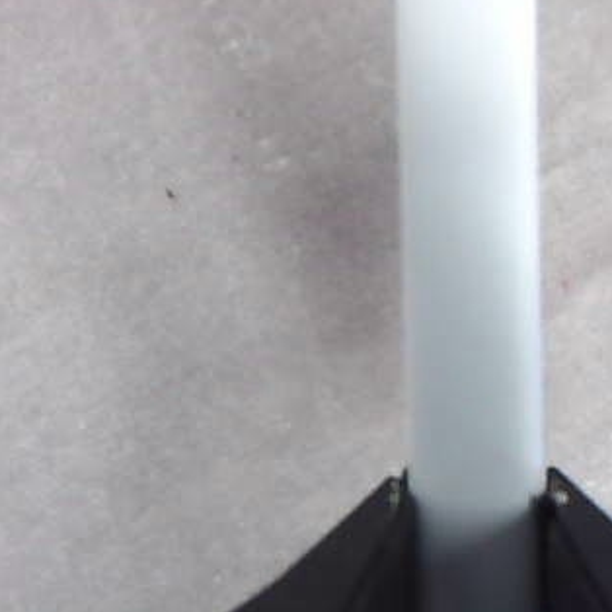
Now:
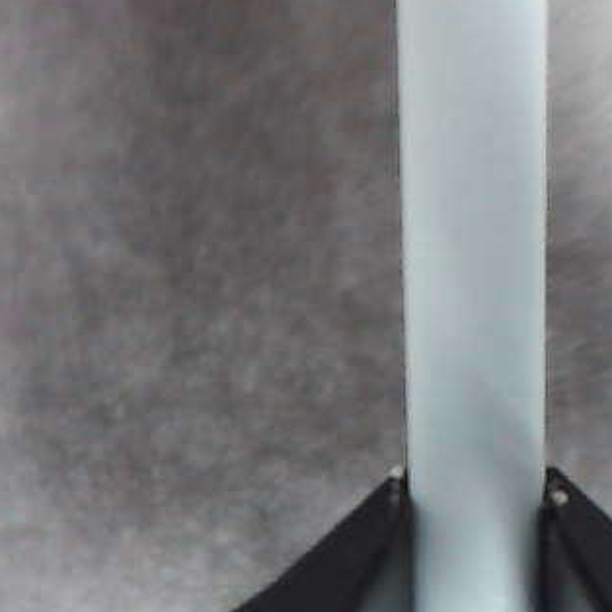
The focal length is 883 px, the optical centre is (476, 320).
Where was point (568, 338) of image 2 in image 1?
[561, 74]
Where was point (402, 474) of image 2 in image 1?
on the gripper
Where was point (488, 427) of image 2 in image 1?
moved
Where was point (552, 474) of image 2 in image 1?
on the gripper
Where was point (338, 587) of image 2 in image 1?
on the gripper
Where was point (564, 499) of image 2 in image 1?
on the gripper
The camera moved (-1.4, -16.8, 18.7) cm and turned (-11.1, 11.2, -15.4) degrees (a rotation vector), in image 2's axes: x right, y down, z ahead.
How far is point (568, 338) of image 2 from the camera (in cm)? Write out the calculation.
In image 1: (561, 74)
Lens distortion: small
Without the rotation = (561, 74) rotated by (11.1, -11.2, 15.4) degrees = (480, -108)
Disparity in y = -108 − 338 = -446 px
Pixels from centre = -108 − 320 = -428 px
Depth = (focal length × move down − pixels from centre × move ahead) ÷ disparity = (883 × (-16.8) − (-428) × 18.7) ÷ (-446) = (-14834.4 − (-8003.6)) ÷ (-446) = -6830.8 ÷ (-446) = 15.3 cm
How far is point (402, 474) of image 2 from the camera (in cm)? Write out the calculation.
In image 1: it moves with the camera, so can't triangulate
Depth by eye ≈ 13.2 cm
